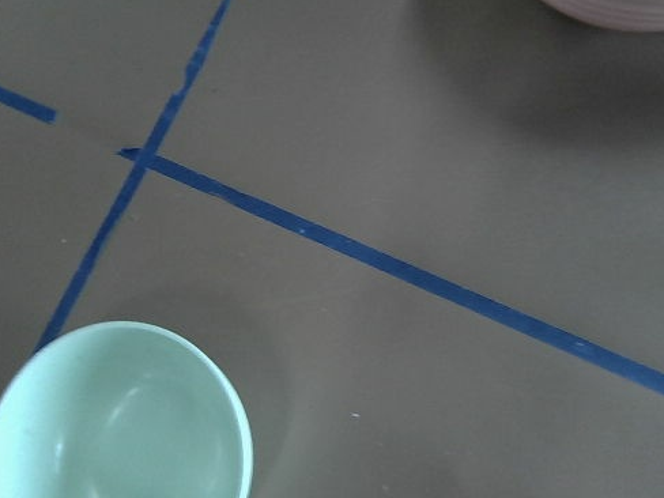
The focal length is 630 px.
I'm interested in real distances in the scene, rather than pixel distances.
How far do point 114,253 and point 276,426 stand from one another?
14.5 cm

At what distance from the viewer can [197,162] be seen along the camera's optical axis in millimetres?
391

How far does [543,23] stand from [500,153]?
0.278 ft

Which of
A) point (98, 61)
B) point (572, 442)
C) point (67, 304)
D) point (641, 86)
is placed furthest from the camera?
point (98, 61)

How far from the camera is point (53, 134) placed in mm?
415

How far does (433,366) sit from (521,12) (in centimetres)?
21.6

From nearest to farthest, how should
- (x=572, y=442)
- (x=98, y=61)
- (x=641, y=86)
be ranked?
(x=572, y=442), (x=641, y=86), (x=98, y=61)

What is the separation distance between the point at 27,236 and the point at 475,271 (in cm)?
27.5

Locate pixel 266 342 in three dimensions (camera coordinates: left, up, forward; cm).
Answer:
(3.7, -5.3, 35.7)

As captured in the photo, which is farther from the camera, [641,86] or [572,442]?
[641,86]

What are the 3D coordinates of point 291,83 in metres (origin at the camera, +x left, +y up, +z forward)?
(0.024, 0.102, 0.392)

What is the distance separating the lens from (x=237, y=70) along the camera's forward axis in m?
0.401

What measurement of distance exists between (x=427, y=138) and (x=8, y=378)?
0.287 metres

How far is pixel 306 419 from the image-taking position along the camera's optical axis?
0.342m

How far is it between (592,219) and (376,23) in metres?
0.176

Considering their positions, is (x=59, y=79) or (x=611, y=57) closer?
(x=611, y=57)

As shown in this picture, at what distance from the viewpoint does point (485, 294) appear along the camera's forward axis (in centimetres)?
34.0

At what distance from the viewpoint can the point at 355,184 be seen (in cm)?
36.9

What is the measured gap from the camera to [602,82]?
1.165 feet

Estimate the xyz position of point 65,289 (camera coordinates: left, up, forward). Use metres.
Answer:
(0.161, -0.024, 0.388)

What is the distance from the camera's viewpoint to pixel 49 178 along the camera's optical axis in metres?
0.408

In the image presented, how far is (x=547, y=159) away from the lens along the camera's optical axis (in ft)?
1.150

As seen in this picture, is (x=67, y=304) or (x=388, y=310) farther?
(x=67, y=304)
